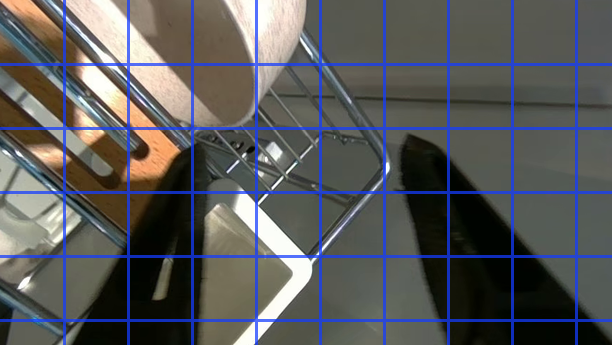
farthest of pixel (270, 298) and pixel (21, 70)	Pixel (270, 298).
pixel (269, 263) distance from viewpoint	25.4 cm.
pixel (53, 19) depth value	17.1 cm.
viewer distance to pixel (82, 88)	18.0 cm.
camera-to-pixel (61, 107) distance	17.7 cm.
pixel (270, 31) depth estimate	17.2 cm.
